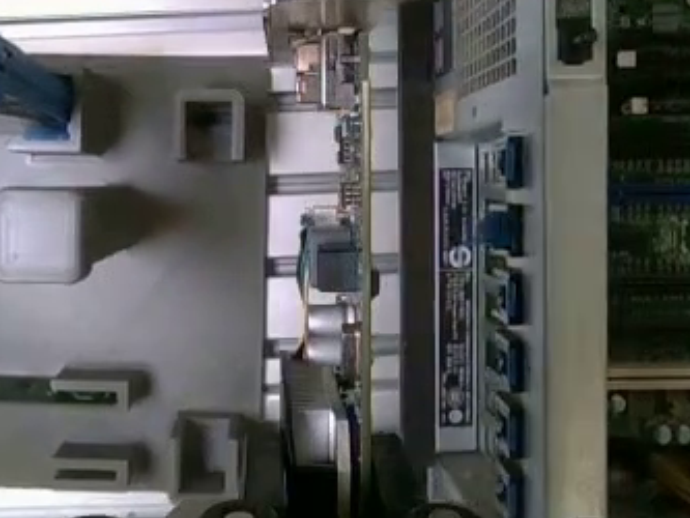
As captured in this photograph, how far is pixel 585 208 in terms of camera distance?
226 mm

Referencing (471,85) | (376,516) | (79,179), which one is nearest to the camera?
(376,516)

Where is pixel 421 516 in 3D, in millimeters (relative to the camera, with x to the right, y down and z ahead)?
(10, 34, 113)

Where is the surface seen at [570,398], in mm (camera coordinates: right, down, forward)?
(60, 37, 230)

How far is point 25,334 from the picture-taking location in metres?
0.38

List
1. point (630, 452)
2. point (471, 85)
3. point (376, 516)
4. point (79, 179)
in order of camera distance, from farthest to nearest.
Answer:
point (79, 179), point (630, 452), point (471, 85), point (376, 516)

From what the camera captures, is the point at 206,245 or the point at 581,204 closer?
the point at 581,204

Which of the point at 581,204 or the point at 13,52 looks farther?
the point at 13,52

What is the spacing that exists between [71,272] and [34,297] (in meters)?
0.15

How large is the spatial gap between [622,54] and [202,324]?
223 millimetres

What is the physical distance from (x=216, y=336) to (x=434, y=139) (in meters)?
0.14

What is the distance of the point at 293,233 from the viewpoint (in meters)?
0.39

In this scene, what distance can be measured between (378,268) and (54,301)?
0.15 meters

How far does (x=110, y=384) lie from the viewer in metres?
0.36

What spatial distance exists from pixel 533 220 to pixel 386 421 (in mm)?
191

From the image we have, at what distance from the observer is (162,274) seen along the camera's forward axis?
382mm

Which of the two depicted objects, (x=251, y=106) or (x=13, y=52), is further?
(x=251, y=106)

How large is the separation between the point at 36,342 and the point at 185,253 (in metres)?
0.08

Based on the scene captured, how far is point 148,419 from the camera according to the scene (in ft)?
1.26

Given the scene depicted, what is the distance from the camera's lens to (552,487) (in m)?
0.23

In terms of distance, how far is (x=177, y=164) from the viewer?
380mm

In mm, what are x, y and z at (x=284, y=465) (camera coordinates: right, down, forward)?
(-10, 33, 134)

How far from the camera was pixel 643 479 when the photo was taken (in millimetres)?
365
